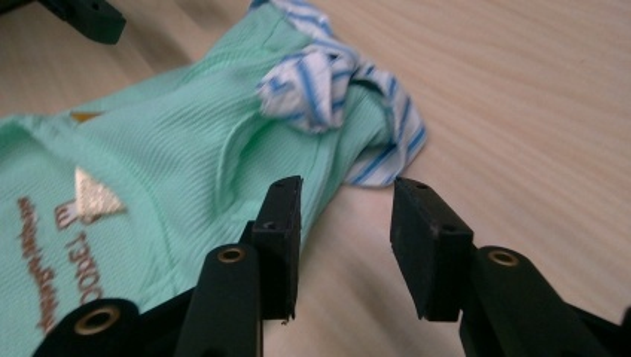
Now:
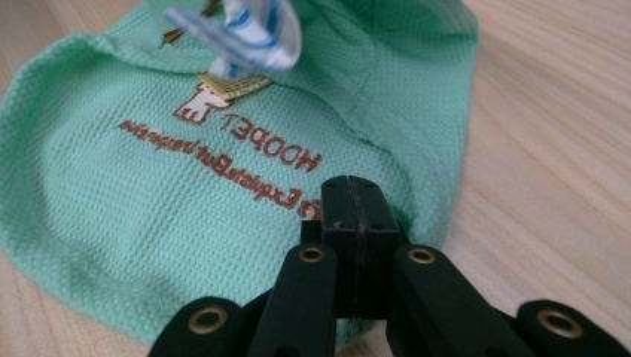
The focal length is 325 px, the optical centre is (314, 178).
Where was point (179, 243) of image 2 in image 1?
hidden
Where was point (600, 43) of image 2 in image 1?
[513, 130]
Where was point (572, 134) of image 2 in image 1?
[485, 216]
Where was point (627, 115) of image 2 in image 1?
[531, 198]
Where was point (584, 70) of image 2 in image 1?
[498, 155]
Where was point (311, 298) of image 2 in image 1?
on the gripper
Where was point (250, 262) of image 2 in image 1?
hidden
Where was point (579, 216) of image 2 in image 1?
hidden
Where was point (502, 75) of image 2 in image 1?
[429, 161]
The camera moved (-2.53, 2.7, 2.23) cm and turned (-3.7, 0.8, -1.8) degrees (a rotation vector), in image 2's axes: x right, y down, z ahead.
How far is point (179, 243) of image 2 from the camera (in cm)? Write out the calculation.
In image 1: hidden, so can't triangulate
Depth by eye ≈ 9.2 cm
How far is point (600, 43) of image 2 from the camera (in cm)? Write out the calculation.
In image 1: (513, 130)
Lens distortion: small
Corrected for the turn = (513, 130) rotated by (3.7, -0.8, 1.8) degrees = (511, 115)
Disparity in x = 511 − 600 = -89 px
Pixels from centre = 511 − 314 = 197 px
Depth = (focal length × move right − pixels from centre × move ahead) ÷ disparity = (325 × (-2.53) − 197 × 2.23) ÷ (-89) = (-822.25 − 439.31) ÷ (-89) = -1261.56 ÷ (-89) = 14.2 cm
